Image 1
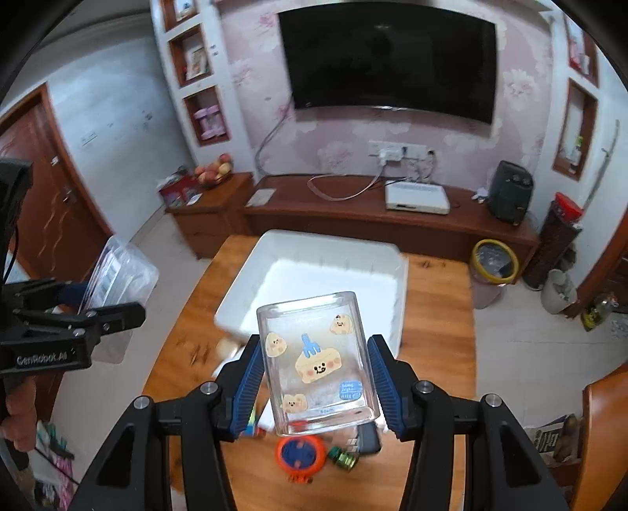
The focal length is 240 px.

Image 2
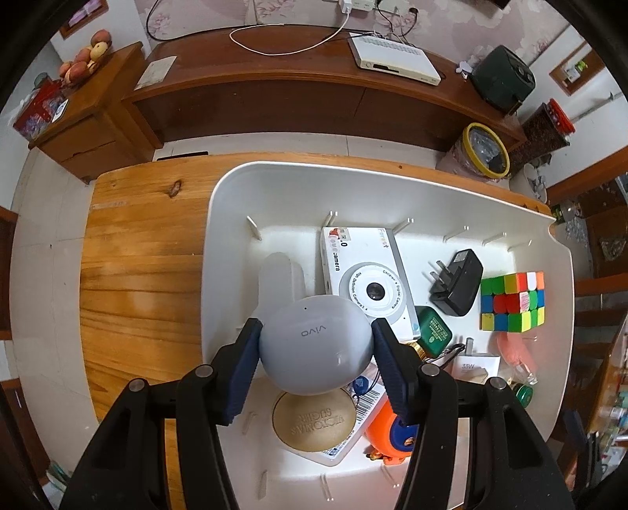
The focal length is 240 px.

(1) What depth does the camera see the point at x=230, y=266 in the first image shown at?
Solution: 58.8 centimetres
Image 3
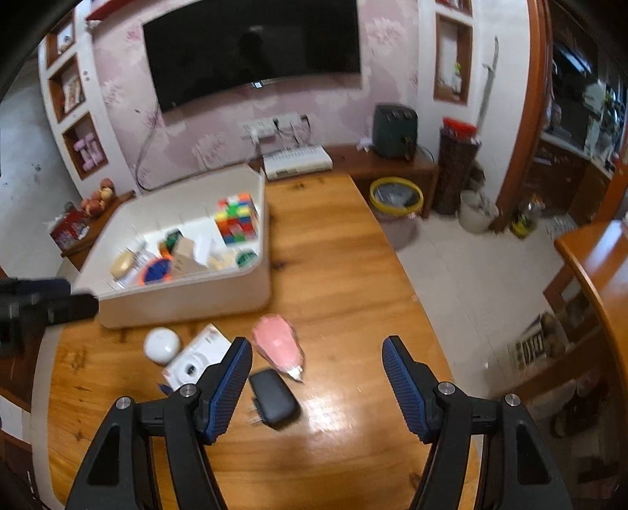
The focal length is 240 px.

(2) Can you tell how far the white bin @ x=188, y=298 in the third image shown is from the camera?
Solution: 23.7 centimetres
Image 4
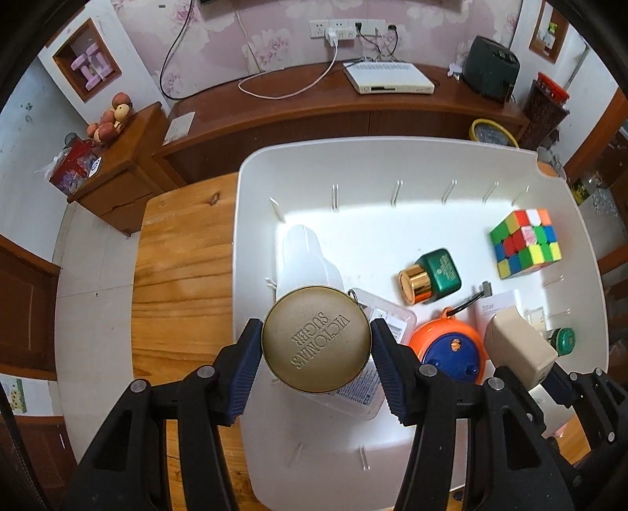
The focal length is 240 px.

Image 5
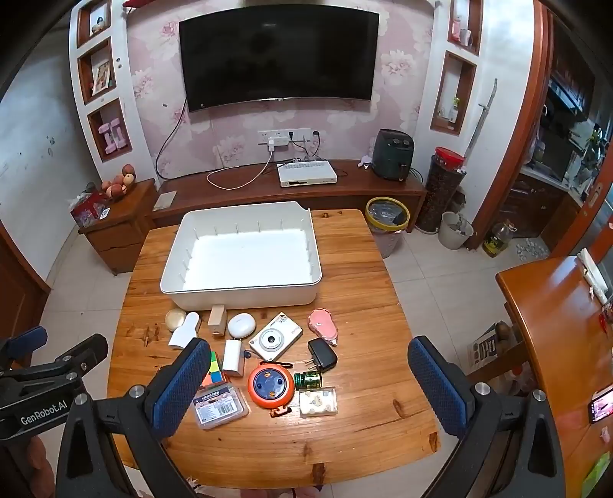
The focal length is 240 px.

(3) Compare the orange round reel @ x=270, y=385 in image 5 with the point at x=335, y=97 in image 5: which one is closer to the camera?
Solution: the orange round reel @ x=270, y=385 in image 5
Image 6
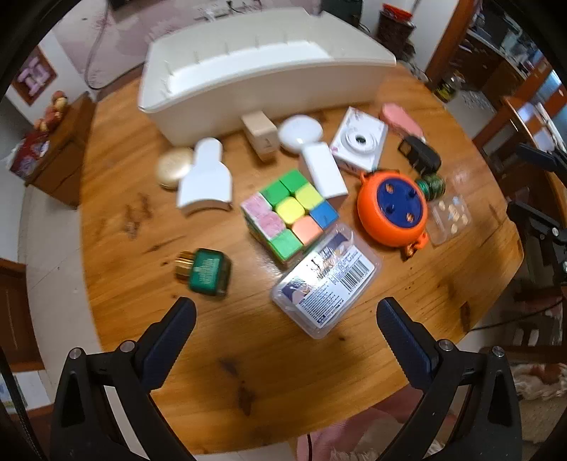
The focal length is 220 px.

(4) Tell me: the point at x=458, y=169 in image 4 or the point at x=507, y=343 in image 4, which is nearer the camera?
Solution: the point at x=507, y=343 in image 4
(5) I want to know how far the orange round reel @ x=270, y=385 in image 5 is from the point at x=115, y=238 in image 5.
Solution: 133.9 centimetres
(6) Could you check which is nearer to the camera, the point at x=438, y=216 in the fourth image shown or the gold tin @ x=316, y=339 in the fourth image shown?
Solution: the gold tin @ x=316, y=339 in the fourth image shown
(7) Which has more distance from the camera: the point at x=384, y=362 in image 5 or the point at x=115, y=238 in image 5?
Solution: the point at x=115, y=238 in image 5
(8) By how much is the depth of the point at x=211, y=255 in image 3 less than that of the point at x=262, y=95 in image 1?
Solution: 74.6 centimetres
